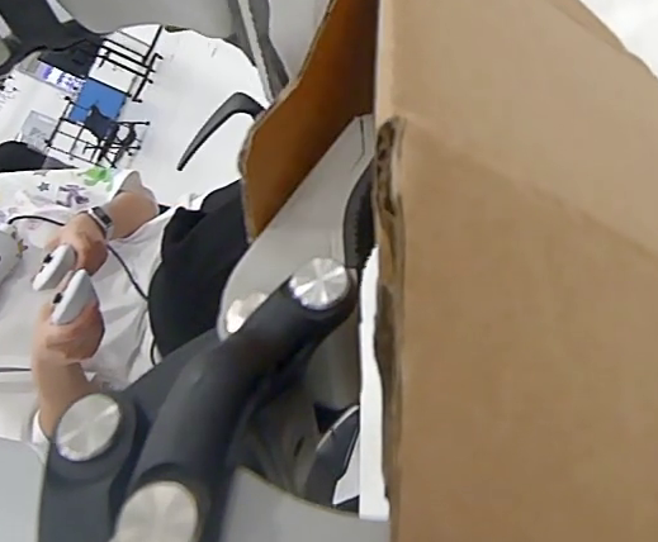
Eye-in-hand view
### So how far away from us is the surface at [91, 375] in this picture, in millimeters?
1002 millimeters

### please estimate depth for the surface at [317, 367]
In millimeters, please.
88 millimeters

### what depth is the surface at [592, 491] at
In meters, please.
0.066 meters

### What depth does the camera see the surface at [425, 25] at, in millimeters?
84 millimeters

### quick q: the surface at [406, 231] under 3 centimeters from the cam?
no

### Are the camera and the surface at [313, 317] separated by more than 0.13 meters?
no

